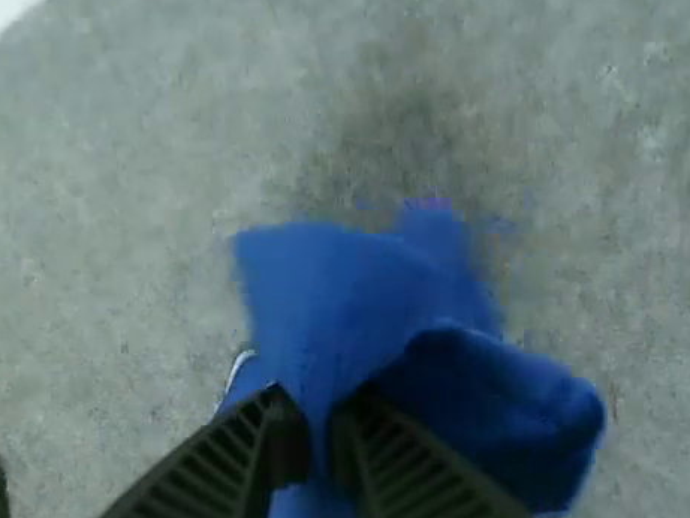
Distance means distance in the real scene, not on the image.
Between point 56,130 and point 107,87, the distance is 3.4 centimeters.
A string stretched from point 249,431 to point 121,330 would measure 22.8 centimeters.
The camera sees point 244,207 at a depth of 33.0 centimeters.
From the lens, point 121,330 is about 32.6 centimeters away.
Seen from the camera, point 107,87 lies at a depth of 35.6 centimeters.
The z-distance from the camera to point 342,192 is 32.4 centimeters.
Between point 249,431 and point 470,147, the one more in the foreground is point 249,431.
